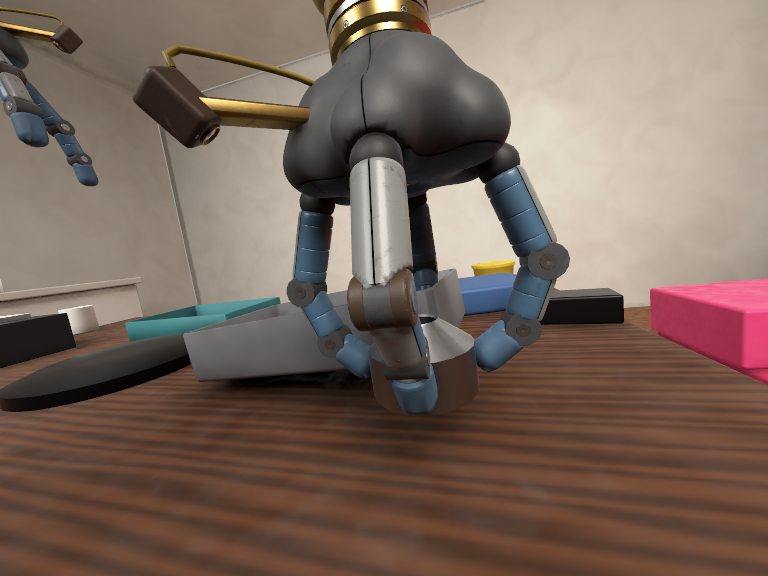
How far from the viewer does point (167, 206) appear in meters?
3.755

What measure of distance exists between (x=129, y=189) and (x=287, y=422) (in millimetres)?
4381

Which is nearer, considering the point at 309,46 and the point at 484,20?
the point at 484,20

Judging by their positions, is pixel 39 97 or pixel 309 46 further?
pixel 309 46

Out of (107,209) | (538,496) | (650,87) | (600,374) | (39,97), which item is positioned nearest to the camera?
(538,496)

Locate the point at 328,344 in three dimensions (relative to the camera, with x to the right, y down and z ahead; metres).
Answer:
(-0.039, 0.039, 0.200)

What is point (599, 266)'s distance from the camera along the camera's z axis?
2955mm

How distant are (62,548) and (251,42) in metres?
4.038

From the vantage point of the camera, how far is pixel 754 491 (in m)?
0.139

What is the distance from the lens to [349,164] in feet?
0.430

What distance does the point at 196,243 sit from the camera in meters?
4.057

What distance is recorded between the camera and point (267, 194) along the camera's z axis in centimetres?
368.9

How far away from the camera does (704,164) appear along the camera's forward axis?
263.5cm

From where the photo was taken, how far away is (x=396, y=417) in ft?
0.784

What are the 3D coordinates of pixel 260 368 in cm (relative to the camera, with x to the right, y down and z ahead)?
(-12.6, 8.2, 29.4)

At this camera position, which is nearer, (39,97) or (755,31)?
(39,97)

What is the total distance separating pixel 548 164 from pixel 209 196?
414.3cm

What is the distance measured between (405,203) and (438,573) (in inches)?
6.11

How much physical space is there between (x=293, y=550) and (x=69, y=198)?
4133 mm

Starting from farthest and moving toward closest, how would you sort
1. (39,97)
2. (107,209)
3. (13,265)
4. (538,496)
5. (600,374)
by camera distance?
1. (107,209)
2. (13,265)
3. (39,97)
4. (600,374)
5. (538,496)

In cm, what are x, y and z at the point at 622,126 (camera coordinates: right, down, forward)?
(226.4, -153.3, 273.2)

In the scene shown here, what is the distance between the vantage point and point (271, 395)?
1.018 ft

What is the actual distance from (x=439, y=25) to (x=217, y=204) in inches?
132.01
